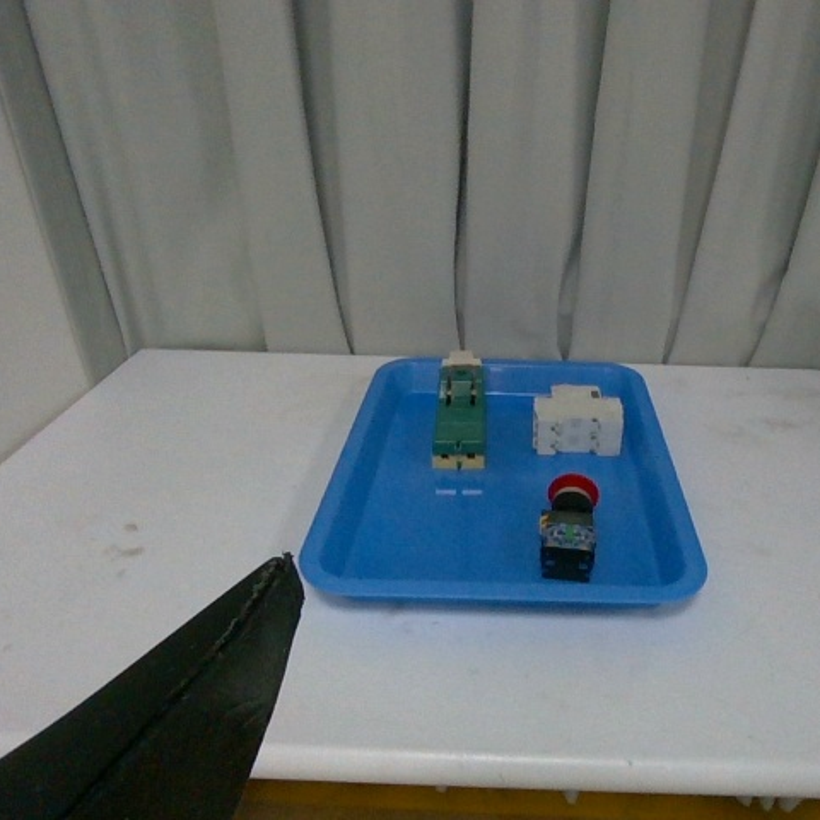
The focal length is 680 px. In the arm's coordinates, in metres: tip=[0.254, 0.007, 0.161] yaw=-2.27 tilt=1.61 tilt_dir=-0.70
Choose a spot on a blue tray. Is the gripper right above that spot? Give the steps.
Blue tray: pixel (376, 547)
Going straight down, the gripper lands: below the image
Gap right in the image ≈ -0.094 m
Gap up in the image ≈ 0.309 m
Image right, in the arm's axes = (cos(yaw), sin(yaw)) = (cos(-2.27), sin(-2.27)) = (-0.644, -0.765)
Image up, in the arm's axes = (-sin(yaw), cos(yaw)) = (0.765, -0.644)
Move = gap right × image right + gap up × image up = -0.094 × (-0.644, -0.765) + 0.309 × (0.765, -0.644) = (0.297, -0.127) m
Goal = tip + move = (0.254, 0.007) + (0.297, -0.127) = (0.551, -0.120) m
Distance to move = √(0.297² + (-0.127)²) = 0.323 m
Lined up (within 0.02 m)? 0.323 ≥ 0.02, so no
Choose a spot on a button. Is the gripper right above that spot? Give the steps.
Button: pixel (571, 528)
Going straight down, the gripper lands: below the image
Gap right in the image ≈ 0.041 m
Gap up in the image ≈ 0.291 m
Image right, in the arm's axes = (cos(yaw), sin(yaw)) = (cos(-2.27), sin(-2.27)) = (-0.644, -0.765)
Image up, in the arm's axes = (-sin(yaw), cos(yaw)) = (0.765, -0.644)
Move = gap right × image right + gap up × image up = 0.041 × (-0.644, -0.765) + 0.291 × (0.765, -0.644) = (0.196, -0.219) m
Goal = tip + move = (0.254, 0.007) + (0.196, -0.219) = (0.450, -0.212) m
Distance to move = √(0.196² + (-0.219)²) = 0.294 m
Lined up (within 0.02 m)? 0.294 ≥ 0.02, so no
